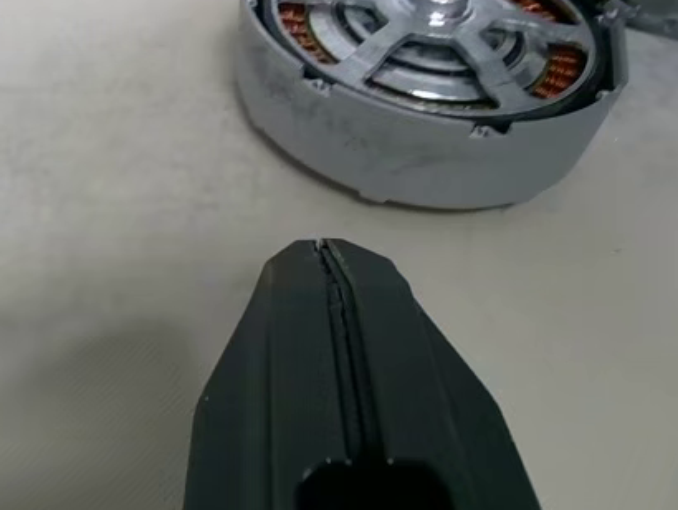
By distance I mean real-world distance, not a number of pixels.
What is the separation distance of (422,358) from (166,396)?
59mm

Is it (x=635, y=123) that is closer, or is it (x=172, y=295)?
(x=172, y=295)

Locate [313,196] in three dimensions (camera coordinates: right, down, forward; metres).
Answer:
(-0.006, -0.013, 0.149)

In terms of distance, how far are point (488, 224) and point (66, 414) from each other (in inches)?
3.83

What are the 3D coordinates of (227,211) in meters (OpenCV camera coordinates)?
(-0.025, -0.010, 0.141)

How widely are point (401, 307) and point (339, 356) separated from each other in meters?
0.01

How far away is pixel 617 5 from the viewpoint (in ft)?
0.55

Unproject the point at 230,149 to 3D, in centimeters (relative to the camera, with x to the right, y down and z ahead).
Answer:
(-2.6, -2.5, 15.3)

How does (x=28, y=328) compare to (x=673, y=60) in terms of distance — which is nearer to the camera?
(x=28, y=328)

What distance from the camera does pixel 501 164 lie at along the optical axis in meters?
0.14

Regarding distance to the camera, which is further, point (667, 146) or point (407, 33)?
point (667, 146)

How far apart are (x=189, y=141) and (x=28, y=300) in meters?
0.05

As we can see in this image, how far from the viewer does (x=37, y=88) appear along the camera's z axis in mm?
154

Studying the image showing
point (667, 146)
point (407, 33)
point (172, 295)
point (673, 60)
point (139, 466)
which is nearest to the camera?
point (139, 466)

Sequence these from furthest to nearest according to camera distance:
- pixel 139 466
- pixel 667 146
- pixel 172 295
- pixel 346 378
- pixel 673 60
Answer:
1. pixel 673 60
2. pixel 667 146
3. pixel 172 295
4. pixel 139 466
5. pixel 346 378

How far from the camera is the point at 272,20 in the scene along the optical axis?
5.89 inches

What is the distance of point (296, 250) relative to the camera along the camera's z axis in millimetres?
92

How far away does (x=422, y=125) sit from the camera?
0.437 feet

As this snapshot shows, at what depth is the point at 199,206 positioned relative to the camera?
0.462ft

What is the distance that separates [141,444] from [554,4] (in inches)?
5.74

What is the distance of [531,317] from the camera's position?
0.14 m

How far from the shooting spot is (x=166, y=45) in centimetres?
17.2

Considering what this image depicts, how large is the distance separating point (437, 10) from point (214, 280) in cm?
8.5
